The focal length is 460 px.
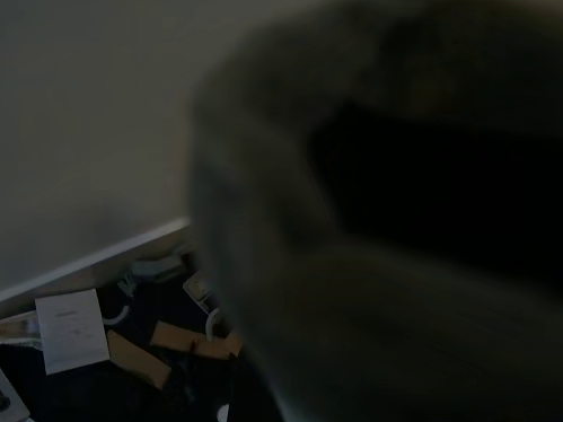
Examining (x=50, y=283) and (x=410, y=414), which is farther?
(x=50, y=283)

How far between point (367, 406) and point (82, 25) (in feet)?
1.36

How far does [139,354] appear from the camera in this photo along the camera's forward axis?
2.356 feet

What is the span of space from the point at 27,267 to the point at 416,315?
72.8 cm

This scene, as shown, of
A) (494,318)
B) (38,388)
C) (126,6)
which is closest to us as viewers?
(494,318)

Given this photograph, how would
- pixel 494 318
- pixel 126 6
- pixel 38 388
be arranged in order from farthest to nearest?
1. pixel 38 388
2. pixel 126 6
3. pixel 494 318

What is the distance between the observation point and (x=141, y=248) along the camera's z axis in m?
0.73

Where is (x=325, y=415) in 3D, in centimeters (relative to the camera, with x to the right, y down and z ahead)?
(0.8, 3.6, 8.0)

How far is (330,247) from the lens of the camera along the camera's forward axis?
0.08 m

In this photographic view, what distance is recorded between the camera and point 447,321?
7.2cm

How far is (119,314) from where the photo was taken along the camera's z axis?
750mm

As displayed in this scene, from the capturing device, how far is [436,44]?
107mm

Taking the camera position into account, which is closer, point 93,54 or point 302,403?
point 302,403

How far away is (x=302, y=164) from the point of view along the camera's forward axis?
0.09m

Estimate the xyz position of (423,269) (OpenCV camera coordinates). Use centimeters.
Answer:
(2.4, 1.0, 7.7)

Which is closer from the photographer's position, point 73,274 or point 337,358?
point 337,358

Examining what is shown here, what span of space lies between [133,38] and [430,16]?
0.38m

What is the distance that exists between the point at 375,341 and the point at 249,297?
25 millimetres

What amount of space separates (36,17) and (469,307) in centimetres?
41.7

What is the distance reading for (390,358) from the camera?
2.92 inches

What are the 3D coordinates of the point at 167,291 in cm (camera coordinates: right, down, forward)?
(-18.1, 13.0, 75.1)

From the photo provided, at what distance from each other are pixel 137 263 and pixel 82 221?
0.13 m

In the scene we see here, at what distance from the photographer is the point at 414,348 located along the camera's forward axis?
0.07 m
